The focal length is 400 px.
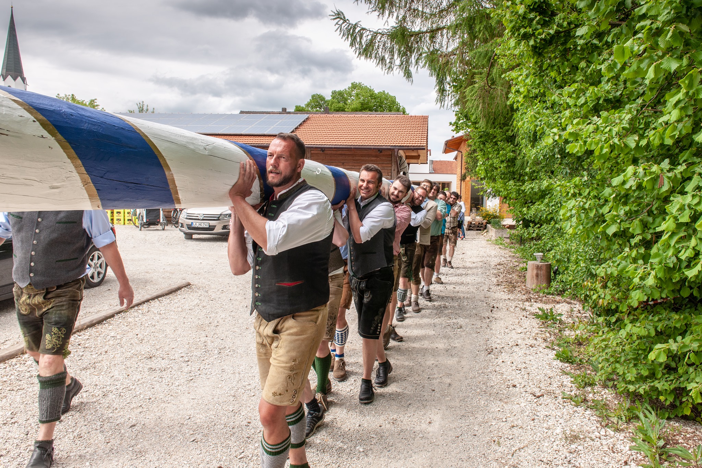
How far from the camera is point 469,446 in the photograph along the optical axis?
284 cm

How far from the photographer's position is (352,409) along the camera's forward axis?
331cm

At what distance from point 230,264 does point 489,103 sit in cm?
697

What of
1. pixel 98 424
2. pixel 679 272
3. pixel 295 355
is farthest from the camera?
pixel 98 424

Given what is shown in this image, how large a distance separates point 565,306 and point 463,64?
4929 millimetres

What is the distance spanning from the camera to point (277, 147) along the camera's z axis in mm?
2037

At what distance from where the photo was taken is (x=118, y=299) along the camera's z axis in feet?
20.0

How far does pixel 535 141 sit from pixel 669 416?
199 inches

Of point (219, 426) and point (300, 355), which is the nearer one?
point (300, 355)

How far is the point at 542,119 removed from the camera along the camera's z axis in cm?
437

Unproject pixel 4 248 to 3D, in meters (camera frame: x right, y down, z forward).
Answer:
(-4.53, 0.19, 5.25)

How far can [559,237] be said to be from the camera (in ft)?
21.0

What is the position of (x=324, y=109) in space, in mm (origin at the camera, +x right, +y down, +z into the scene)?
(-1620, -7568, 24484)

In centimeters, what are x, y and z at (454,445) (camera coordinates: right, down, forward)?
(74, 150, 286)

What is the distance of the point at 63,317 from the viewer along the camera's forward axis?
105 inches

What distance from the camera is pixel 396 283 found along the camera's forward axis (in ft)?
14.1

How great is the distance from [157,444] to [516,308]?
5.31m

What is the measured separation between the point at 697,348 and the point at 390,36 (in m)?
7.42

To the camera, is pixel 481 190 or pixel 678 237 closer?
pixel 678 237

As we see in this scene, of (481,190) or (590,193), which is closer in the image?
(590,193)

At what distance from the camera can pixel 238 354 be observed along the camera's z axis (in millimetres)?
4371

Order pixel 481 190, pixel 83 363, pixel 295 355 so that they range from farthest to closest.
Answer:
pixel 481 190
pixel 83 363
pixel 295 355

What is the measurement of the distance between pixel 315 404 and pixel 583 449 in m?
1.89
